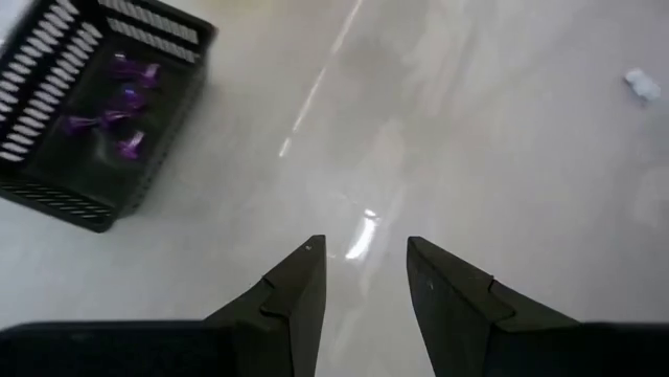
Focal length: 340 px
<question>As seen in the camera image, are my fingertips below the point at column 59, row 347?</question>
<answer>No.</answer>
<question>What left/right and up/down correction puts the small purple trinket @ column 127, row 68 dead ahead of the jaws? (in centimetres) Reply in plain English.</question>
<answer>17.9 centimetres to the left and 5.6 centimetres up, roughly.</answer>
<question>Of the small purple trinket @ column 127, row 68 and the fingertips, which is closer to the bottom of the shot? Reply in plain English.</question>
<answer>The fingertips are nearer the bottom of the shot than the small purple trinket @ column 127, row 68.</answer>
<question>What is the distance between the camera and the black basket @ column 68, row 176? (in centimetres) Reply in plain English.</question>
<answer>24.7 centimetres or so.</answer>
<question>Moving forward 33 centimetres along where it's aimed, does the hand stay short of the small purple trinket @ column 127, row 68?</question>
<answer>No.</answer>
